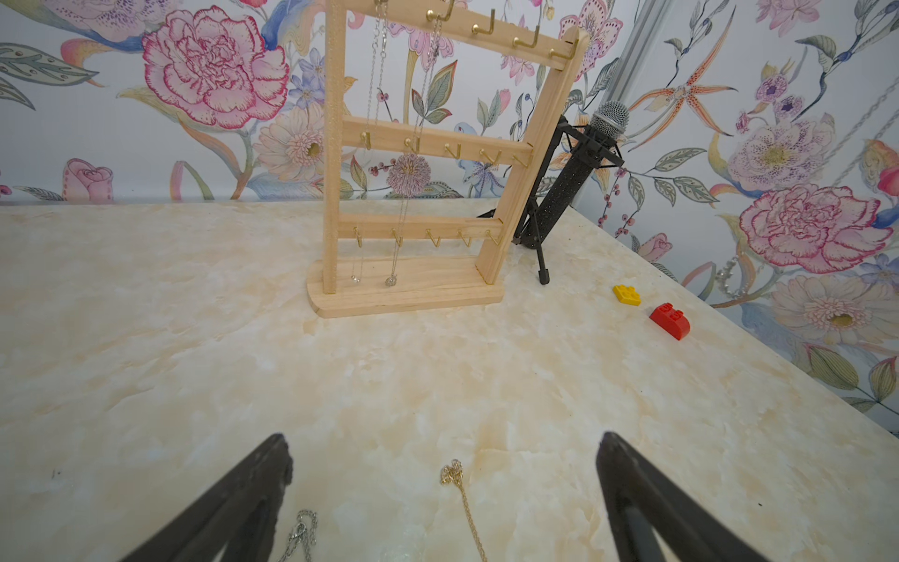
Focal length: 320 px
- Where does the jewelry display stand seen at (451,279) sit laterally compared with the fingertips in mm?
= right 8
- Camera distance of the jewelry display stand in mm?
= 417
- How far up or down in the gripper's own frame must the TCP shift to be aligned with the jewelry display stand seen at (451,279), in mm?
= down 107
